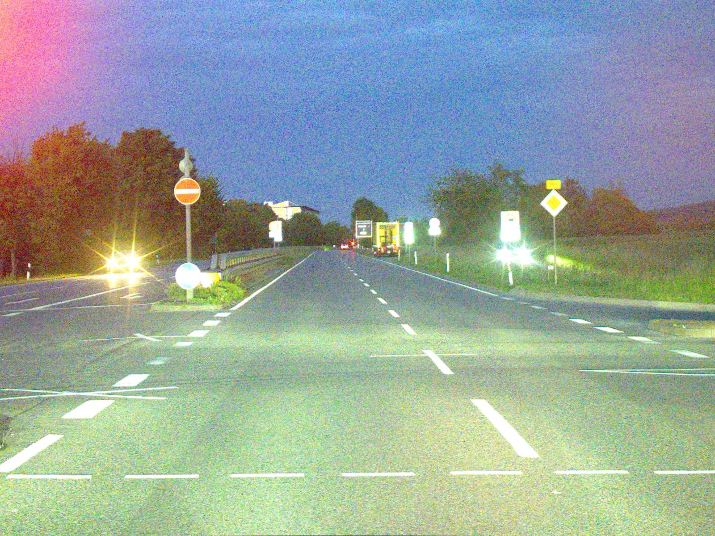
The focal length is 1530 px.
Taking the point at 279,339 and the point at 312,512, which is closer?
the point at 312,512

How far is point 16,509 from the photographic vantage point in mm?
8727

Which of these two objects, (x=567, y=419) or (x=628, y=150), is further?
(x=628, y=150)

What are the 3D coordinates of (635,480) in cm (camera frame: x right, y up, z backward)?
(179, -136, -987)

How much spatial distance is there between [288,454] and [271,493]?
1.87 metres

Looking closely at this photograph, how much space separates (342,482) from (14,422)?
14.3ft

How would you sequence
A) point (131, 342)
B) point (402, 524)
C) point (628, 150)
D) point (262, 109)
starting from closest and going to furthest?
point (402, 524)
point (131, 342)
point (262, 109)
point (628, 150)

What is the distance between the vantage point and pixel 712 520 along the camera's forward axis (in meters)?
8.52

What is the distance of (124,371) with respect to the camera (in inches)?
718

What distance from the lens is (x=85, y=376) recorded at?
17595 millimetres

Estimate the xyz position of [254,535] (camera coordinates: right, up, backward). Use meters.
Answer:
(-0.54, -1.39, -8.01)

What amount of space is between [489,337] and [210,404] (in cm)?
1114

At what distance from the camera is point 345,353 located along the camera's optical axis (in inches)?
839

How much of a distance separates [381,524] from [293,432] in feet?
13.6

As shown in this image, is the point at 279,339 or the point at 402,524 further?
the point at 279,339

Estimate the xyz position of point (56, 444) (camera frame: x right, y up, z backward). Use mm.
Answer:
(-2290, -1335, -11612)

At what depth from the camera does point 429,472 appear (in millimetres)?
10163

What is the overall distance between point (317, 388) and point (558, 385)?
2.66m

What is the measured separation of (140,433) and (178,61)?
76.6 ft

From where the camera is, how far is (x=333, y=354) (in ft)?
68.4

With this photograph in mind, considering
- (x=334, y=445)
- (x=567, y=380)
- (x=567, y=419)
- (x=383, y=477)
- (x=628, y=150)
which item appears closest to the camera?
(x=383, y=477)

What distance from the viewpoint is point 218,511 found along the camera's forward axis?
8745mm

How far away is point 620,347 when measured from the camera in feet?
74.5
